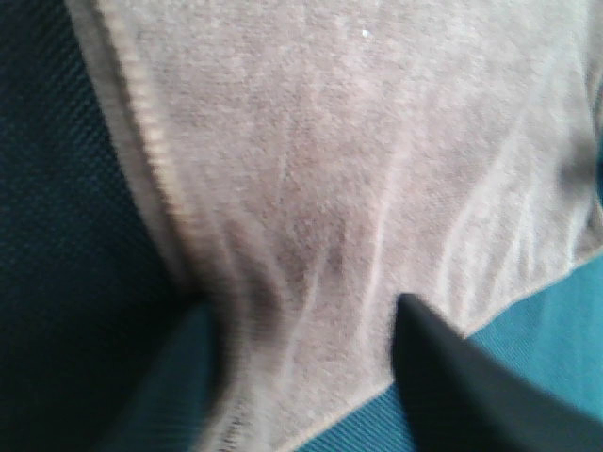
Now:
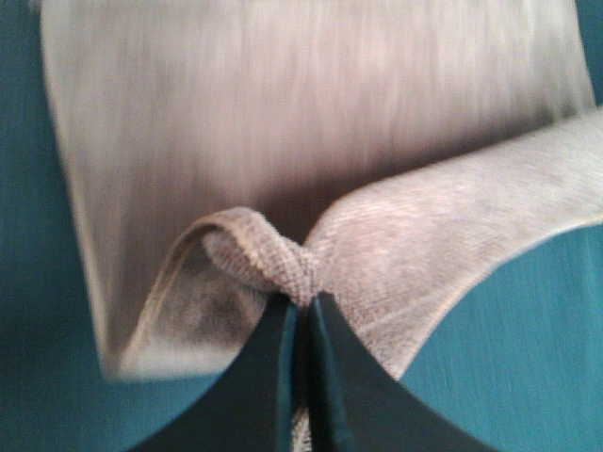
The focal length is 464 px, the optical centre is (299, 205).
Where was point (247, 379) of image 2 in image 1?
on the gripper
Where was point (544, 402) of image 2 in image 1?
[508, 344]
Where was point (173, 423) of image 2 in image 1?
on the gripper
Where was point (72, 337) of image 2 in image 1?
out of view
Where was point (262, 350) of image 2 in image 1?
on the gripper
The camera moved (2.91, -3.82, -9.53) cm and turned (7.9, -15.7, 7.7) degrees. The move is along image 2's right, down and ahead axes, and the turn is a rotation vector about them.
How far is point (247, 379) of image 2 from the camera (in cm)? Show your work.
Match in image 1: it moves with the camera, so can't triangulate
Depth ≈ 7.8 cm
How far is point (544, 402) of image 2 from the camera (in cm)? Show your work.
Match in image 1: (508, 344)
Lens distortion: small
Corrected for the turn = (508, 344) rotated by (-7.9, 15.7, -7.7) degrees = (734, 407)
Disparity in x = 734 - 544 = 190 px
Pixels from centre = 734 - 299 = 435 px
Depth = (focal length * move right - pixels from centre * move ahead) / disparity = (464 * 2.91 - 435 * (-9.53)) / 190 = (1350.24 - (-4145.55)) / 190 = 5495.79 / 190 = 28.9 cm
